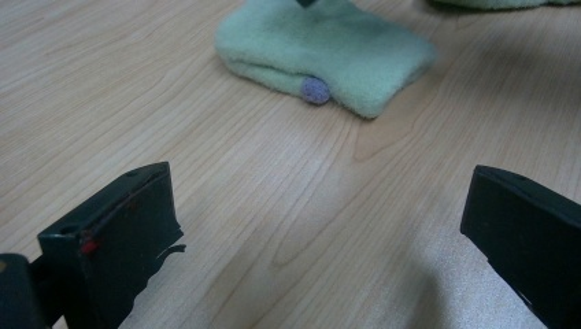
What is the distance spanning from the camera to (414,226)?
116 millimetres

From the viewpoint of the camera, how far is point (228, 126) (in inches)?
6.07

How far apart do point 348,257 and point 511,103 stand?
4.71 inches

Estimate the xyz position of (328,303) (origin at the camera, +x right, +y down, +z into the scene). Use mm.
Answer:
(13, 47, 101)

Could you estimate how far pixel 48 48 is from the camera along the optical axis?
21.3 cm

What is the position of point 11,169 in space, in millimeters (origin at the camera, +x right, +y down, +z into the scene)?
(-139, 2, 147)

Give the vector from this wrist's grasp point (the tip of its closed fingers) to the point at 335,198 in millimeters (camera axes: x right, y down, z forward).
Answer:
(9, 7, 12)

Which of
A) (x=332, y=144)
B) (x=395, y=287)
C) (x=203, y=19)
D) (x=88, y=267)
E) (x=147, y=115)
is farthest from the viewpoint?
(x=203, y=19)

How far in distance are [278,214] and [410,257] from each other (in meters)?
0.053

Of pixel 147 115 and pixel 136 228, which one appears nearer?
pixel 136 228

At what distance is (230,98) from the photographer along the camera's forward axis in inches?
6.59

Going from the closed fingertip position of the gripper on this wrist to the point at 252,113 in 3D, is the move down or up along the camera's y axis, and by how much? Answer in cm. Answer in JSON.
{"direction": "up", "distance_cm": 3.5}

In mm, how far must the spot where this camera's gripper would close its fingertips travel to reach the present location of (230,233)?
39

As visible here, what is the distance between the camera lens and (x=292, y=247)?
4.48 inches

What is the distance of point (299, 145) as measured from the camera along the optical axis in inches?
5.65

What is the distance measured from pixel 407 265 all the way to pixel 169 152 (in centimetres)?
11.7

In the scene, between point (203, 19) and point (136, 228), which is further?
point (203, 19)

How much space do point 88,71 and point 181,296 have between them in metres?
0.166

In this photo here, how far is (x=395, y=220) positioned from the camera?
4.65 inches

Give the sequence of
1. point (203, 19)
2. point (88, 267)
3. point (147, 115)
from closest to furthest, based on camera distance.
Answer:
point (88, 267) → point (147, 115) → point (203, 19)

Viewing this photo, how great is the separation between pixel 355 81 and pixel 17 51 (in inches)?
9.58

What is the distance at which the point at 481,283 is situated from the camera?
0.102 m

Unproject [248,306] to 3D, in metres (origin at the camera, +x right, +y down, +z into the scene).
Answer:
(-0.014, 0.049, 0.102)

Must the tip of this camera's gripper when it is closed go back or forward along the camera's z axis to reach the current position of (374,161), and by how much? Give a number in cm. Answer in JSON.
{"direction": "forward", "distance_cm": 2.2}

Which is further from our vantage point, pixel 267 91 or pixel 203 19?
pixel 203 19

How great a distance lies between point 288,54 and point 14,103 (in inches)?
6.64

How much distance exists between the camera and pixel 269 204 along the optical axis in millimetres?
125
